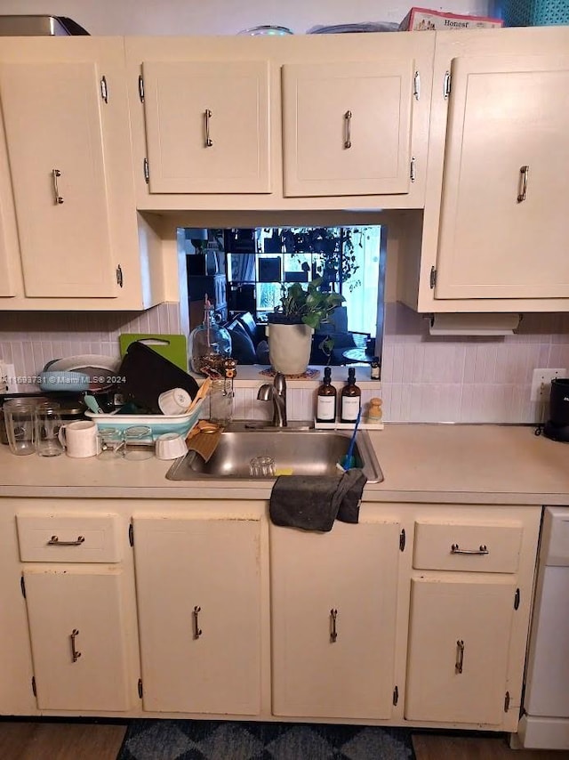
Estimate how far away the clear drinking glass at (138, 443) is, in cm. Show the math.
Opposite edges: (138, 425), (138, 460)
Physical span ≈ 10.8 cm
Apparent span = 460 - 425 = 35 px
Focal length ≈ 520 px
Distance = focal length × physical span / apparent span = 520 × 10.8 / 35 = 160.5 cm
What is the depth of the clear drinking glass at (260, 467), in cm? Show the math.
Opposite edges: (249, 467), (274, 467)
Physical span ≈ 8.9 cm
Apparent span = 274 - 249 = 25 px
Distance = focal length × physical span / apparent span = 520 × 8.9 / 25 = 185.1 cm
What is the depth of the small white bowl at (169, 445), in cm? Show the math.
Opposite edges: (154, 447), (187, 447)
Physical span ≈ 9.9 cm
Apparent span = 187 - 154 = 33 px
Distance = focal length × physical span / apparent span = 520 × 9.9 / 33 = 156.0 cm
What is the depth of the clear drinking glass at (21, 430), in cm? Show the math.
Opposite edges: (18, 398), (21, 455)
Physical span ≈ 18.0 cm
Apparent span = √((21 - 18)² + (455 - 398)²) = 57 px
Distance = focal length × physical span / apparent span = 520 × 18.0 / 57 = 164.2 cm
